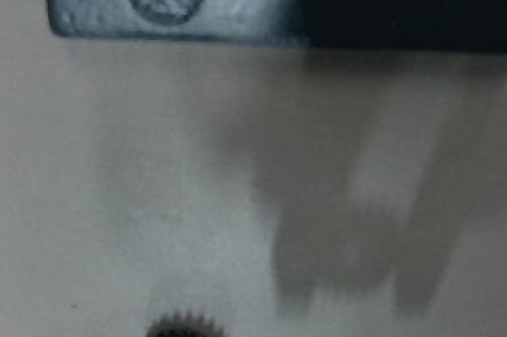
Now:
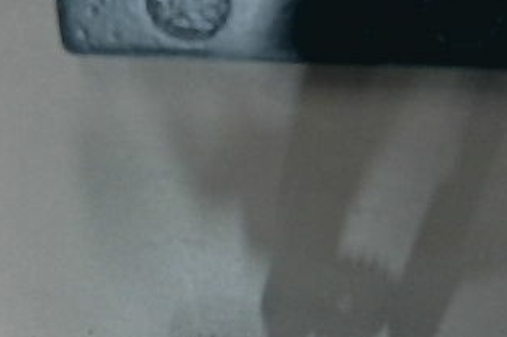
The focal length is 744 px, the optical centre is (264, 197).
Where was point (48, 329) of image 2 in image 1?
[34, 303]
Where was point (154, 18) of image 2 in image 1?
[134, 4]
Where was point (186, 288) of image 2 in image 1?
[165, 262]
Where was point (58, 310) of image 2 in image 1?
[44, 284]
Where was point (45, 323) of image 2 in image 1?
[31, 297]
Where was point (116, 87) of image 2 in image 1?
[99, 70]
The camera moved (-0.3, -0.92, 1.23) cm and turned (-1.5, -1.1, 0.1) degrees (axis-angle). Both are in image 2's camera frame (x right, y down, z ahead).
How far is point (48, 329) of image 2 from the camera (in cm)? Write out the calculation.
In image 1: (34, 303)
Lens distortion: small
With the camera's turn undone = (34, 303) rotated by (1.5, 1.1, -0.1) degrees = (50, 283)
Disparity in y = 283 - 329 = -46 px
Pixels from centre = 283 - 197 = 86 px
Depth = (focal length × move down - pixels from centre × move ahead) / disparity = (744 × (-0.92) - 86 × 1.23) / (-46) = (-684.48 - 105.78) / (-46) = -790.26 / (-46) = 17.2 cm
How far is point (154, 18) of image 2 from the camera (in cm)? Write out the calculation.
In image 1: (134, 4)
Lens distortion: small
With the camera's turn undone = (134, 4) rotated by (1.5, 1.1, -0.1) degrees = (147, -16)
Disparity in y = -16 - 18 = -34 px
Pixels from centre = -16 - 197 = -213 px
Depth = (focal length × move down - pixels from centre × move ahead) / disparity = (744 × (-0.92) - (-213) × 1.23) / (-34) = (-684.48 - (-261.99)) / (-34) = -422.49 / (-34) = 12.4 cm
